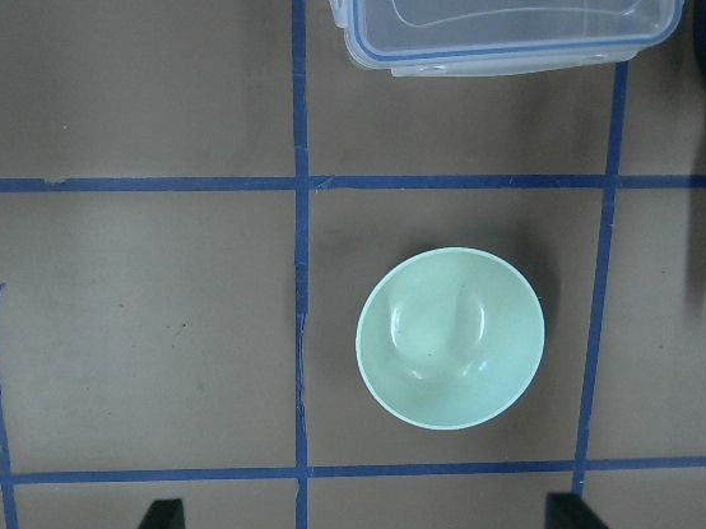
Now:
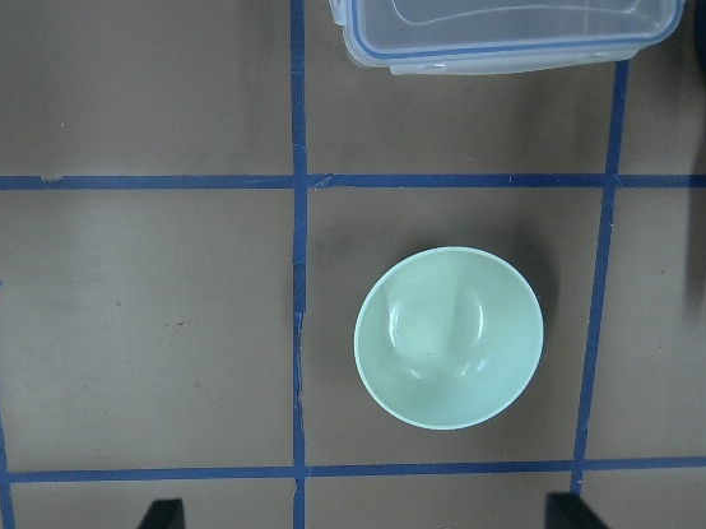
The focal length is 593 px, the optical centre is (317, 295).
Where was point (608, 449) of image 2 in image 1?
[609, 449]
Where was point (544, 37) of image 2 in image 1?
[544, 39]
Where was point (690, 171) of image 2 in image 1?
[690, 172]
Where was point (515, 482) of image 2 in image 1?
[517, 482]
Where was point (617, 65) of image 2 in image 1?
[617, 66]
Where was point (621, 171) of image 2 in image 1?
[621, 172]
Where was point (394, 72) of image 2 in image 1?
[395, 73]
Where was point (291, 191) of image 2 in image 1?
[292, 193]
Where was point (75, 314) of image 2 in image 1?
[78, 315]
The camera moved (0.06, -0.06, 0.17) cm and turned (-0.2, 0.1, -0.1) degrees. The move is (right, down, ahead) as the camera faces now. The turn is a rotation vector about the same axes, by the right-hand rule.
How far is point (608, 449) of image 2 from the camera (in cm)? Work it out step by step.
Same point in image 1: (609, 449)
Lens distortion: small
With the camera's turn undone = (609, 449) rotated by (0.2, -0.1, 0.1) degrees = (607, 447)
Disparity in y = 447 − 449 = -2 px, too small to triangulate
Depth by eye ≈ 50.7 cm
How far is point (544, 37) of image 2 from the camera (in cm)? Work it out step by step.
Same point in image 1: (544, 39)
Lens distortion: small
With the camera's turn undone = (544, 39) rotated by (0.2, -0.1, 0.1) degrees = (544, 37)
Disparity in x = 544 − 544 = 0 px, too small to triangulate
Depth by eye ≈ 35.6 cm
